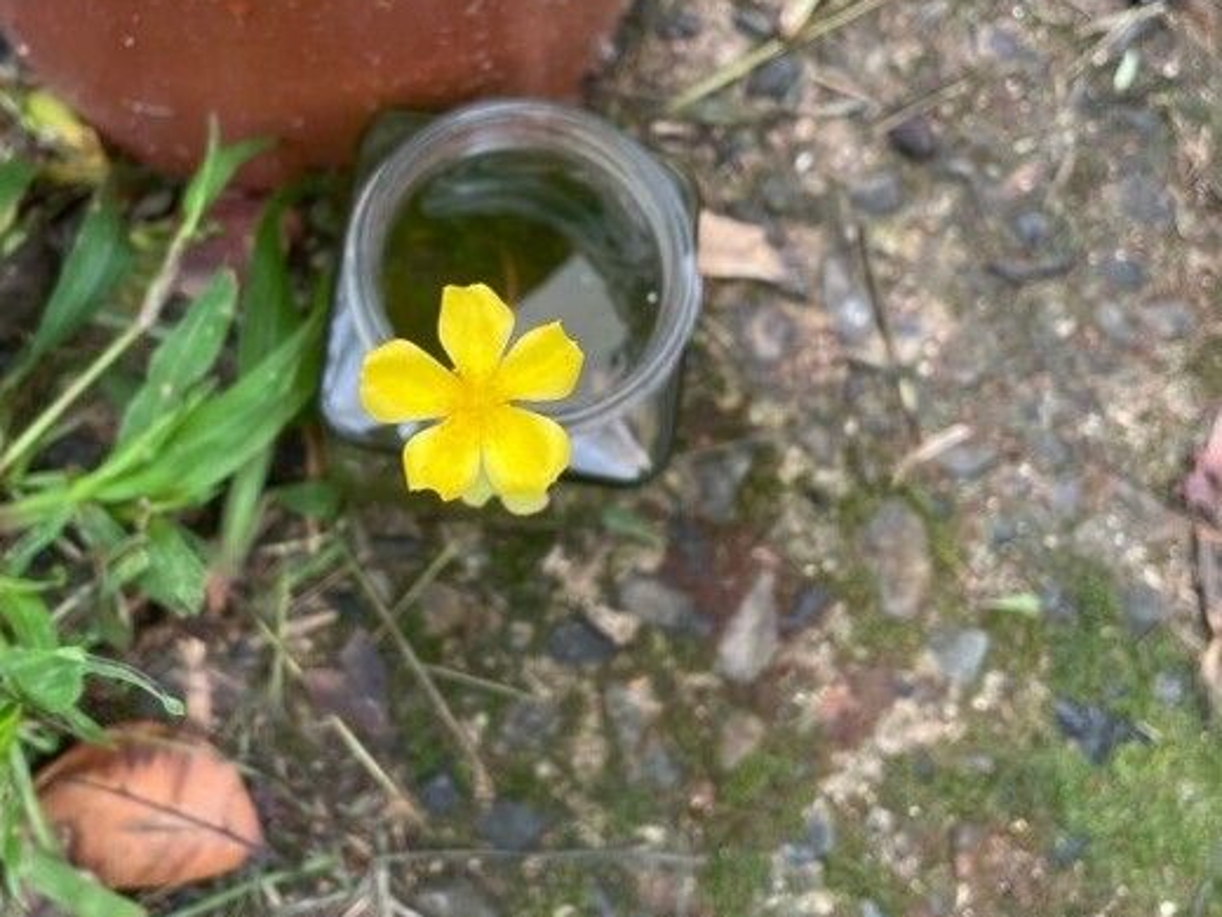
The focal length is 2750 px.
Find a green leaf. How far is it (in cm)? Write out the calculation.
Location: (252, 349)
Edge pixels: (233, 570), (280, 193)
Span in the image = √((280 - 233)² + (570 - 193)²) = 380 px
Physical span ≈ 8.7 cm
Distance = focal length · physical span / span in the image = 2750 · 8.7 / 380 = 63.0 cm
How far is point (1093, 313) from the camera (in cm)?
68.9
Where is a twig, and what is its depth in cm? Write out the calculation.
Location: (424, 680)
Edge pixels: (344, 546), (492, 795)
Span in the image = √((492 - 344)² + (795 - 546)²) = 290 px
Physical span ≈ 6.8 cm
Distance = focal length · physical span / span in the image = 2750 · 6.8 / 290 = 64.5 cm
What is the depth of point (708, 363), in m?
0.677
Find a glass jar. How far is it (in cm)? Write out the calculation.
Location: (548, 259)
Edge pixels: (360, 193), (689, 335)
Span in the image = √((689 - 360)² + (335 - 193)²) = 358 px
Physical span ≈ 8.1 cm
Distance = focal length · physical span / span in the image = 2750 · 8.1 / 358 = 62.2 cm
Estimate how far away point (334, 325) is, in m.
0.616
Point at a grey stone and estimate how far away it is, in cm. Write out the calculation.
Location: (898, 558)
Edge pixels: (891, 497), (905, 617)
Span in the image = √((905 - 891)² + (617 - 497)²) = 121 px
Physical span ≈ 2.9 cm
Distance = focal length · physical span / span in the image = 2750 · 2.9 / 121 = 65.9 cm
